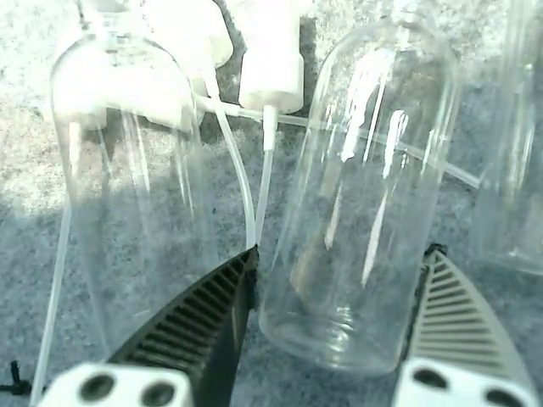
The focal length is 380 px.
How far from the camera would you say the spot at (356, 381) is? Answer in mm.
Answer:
132 millimetres
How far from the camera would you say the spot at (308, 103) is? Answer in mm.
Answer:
146 millimetres
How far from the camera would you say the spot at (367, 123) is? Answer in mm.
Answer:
131 millimetres
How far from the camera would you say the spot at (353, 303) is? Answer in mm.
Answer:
127 millimetres
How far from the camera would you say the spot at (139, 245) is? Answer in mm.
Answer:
157 millimetres
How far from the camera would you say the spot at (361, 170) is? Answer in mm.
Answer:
132 millimetres
